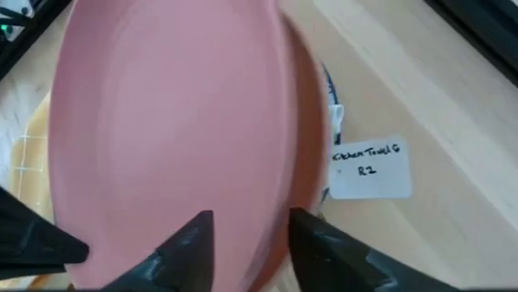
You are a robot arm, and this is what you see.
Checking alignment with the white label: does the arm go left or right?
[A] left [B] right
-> [B] right
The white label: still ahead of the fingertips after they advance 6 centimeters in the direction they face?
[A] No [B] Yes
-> [B] Yes
